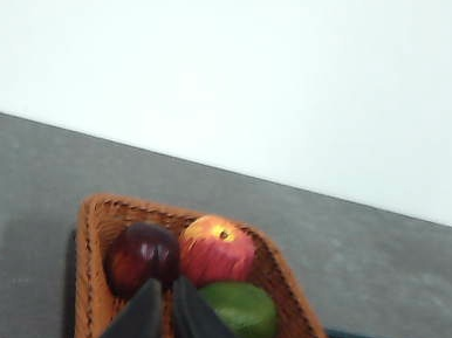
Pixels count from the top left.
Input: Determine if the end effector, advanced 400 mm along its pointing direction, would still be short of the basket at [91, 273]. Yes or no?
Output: no
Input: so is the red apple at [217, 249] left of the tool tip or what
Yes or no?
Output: no
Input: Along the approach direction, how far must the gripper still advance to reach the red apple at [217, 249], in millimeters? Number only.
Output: 292
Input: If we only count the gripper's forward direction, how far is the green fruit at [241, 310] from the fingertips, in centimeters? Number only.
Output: 24.2
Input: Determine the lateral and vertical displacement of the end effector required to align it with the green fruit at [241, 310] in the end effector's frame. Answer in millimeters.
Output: 56 right, 177 down
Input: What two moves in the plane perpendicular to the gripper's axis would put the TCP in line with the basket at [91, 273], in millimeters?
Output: 56 left, 136 down
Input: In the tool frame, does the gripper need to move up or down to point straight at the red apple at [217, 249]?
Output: down
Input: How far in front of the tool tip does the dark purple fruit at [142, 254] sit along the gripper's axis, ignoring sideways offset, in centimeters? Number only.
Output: 27.5
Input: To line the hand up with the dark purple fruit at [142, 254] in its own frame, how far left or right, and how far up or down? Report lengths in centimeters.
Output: 2.2 left, 14.7 down
